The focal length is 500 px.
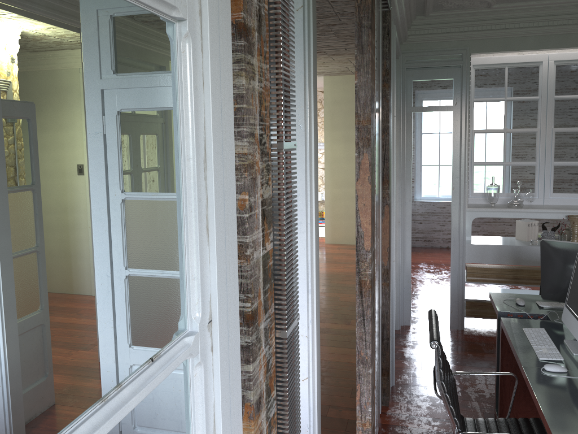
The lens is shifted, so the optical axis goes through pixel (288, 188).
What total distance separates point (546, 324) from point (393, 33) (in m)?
2.16

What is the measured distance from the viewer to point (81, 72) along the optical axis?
1.66 ft

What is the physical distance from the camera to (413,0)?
3958mm

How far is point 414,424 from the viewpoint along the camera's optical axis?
3.31 meters

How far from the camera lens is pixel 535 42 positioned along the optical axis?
4.51 m

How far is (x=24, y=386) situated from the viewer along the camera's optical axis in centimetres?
43

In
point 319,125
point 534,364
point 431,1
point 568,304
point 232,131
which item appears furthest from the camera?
point 319,125

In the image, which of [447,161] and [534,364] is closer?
[534,364]

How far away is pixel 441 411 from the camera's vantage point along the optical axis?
3.46 metres

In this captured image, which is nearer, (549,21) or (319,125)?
(549,21)

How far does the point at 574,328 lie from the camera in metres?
2.72

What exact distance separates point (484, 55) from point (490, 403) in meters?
3.22

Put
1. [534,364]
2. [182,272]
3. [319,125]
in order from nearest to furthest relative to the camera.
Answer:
[182,272] → [534,364] → [319,125]

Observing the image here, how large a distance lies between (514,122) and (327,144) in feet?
13.9

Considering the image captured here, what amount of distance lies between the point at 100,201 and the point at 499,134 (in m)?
5.05

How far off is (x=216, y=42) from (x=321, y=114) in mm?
10264

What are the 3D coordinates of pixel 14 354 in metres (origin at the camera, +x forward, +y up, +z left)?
(0.42, -0.14, 0.23)

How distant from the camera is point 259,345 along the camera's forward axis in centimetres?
95

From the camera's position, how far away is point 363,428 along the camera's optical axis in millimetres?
2252

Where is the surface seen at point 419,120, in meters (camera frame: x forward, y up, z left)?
(8.56, 1.18, -2.24)

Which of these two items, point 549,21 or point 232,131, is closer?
point 232,131

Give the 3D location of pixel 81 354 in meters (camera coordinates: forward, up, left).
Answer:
(0.51, -0.17, 0.21)

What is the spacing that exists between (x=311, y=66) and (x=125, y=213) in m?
1.99
